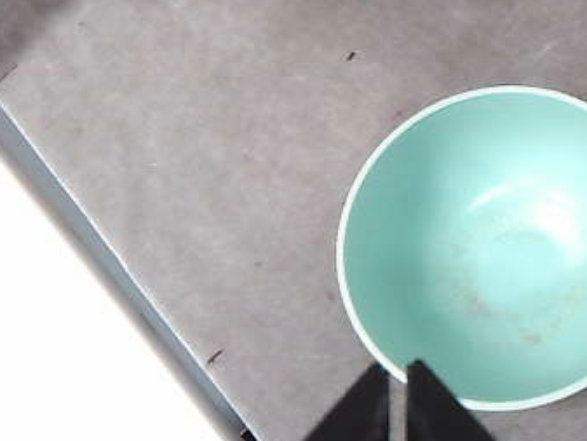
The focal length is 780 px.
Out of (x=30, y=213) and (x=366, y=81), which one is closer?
(x=366, y=81)

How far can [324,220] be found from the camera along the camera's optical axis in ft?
1.191

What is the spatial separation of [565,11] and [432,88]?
0.070 metres

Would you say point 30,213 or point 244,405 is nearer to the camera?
point 244,405

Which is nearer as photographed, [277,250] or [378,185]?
[378,185]

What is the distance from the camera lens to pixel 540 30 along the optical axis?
0.349 metres

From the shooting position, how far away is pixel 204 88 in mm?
414

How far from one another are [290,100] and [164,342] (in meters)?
0.130

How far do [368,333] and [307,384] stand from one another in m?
0.064

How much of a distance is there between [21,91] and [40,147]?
0.137ft

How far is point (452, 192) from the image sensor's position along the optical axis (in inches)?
12.84

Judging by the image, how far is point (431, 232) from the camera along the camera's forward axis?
1.082ft

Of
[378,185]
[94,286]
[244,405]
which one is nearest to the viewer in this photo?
[378,185]

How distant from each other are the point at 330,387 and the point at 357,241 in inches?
2.77

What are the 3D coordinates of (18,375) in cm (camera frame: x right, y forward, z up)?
(-13.0, 39.9, -7.4)

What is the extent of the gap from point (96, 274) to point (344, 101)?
5.82 inches

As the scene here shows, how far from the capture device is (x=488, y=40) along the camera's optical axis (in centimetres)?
35.8

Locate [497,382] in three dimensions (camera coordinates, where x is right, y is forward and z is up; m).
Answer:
(0.074, 0.281, -0.059)

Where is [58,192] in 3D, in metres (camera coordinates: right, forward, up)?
(-0.122, 0.433, 0.015)

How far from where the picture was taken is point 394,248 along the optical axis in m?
0.322

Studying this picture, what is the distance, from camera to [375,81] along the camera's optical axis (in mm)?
375

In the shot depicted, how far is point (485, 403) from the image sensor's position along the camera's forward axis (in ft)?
0.841

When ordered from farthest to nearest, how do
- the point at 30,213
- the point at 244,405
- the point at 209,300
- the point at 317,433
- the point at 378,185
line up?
the point at 30,213 → the point at 209,300 → the point at 244,405 → the point at 378,185 → the point at 317,433
